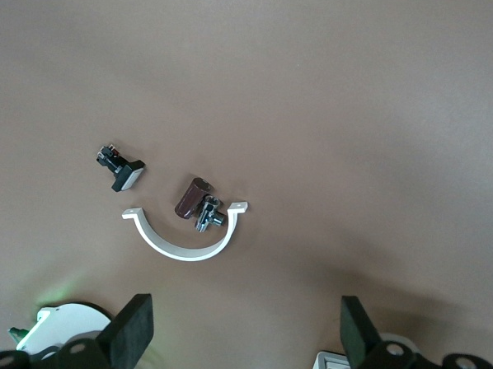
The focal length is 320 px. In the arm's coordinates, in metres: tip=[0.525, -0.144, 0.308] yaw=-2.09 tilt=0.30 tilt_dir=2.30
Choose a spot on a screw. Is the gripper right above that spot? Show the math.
Screw: pixel (464, 363)
Spot straight below the gripper: (280, 155)
Gap right in the image: about 0.076 m
Gap up in the image: about 0.034 m (measured in the arm's xy plane; from this camera angle, the point appears below the landing spot)
Image right, in the arm's axes = (cos(yaw), sin(yaw)) = (cos(-2.09), sin(-2.09)) = (-0.496, -0.868)
Image up, in the arm's axes = (-sin(yaw), cos(yaw)) = (0.868, -0.496)
Move = gap right * image right + gap up * image up = 0.076 * (-0.496, -0.868) + 0.034 * (0.868, -0.496) = (-0.008, -0.083) m
Goal = tip + move = (0.525, -0.144) + (-0.008, -0.083) = (0.517, -0.227) m
Length of the move = sqrt((-0.008)^2 + (-0.083)^2) = 0.083 m
Lined up (within 0.02 m)? 0.083 >= 0.02, so no
